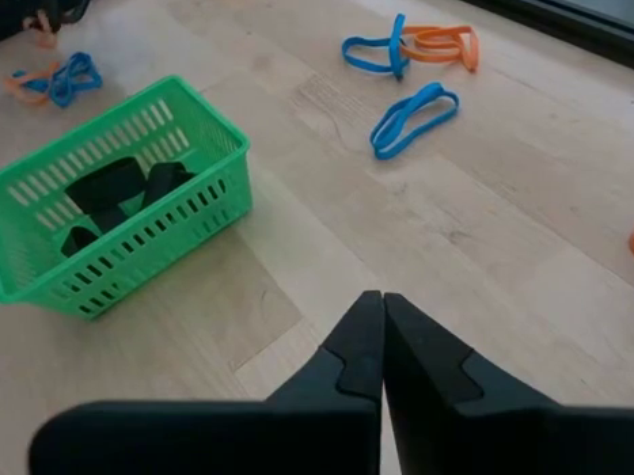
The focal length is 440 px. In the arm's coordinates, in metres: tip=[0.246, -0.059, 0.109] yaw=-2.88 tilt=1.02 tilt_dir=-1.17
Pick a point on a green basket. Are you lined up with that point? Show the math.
Green basket: at (166, 126)
Spot straight below the gripper: (425, 424)
Offset right in the picture ≈ -0.164 m
Offset up in the picture ≈ 0.202 m
Picture right, in the arm's axes = (cos(yaw), sin(yaw)) = (cos(-2.88), sin(-2.88)) = (-0.966, -0.259)
Picture up, in the arm's axes = (-sin(yaw), cos(yaw)) = (0.259, -0.966)
Move = offset right × picture right + offset up × picture up = -0.164 × (-0.966, -0.259) + 0.202 × (0.259, -0.966) = (0.211, -0.153) m
Goal = tip + move = (0.246, -0.059) + (0.211, -0.153) = (0.457, -0.212) m
Length of the move = √(0.211² + (-0.153)²) = 0.261 m
Lined up (within 0.02 m)? 0.261 ≥ 0.02, so no
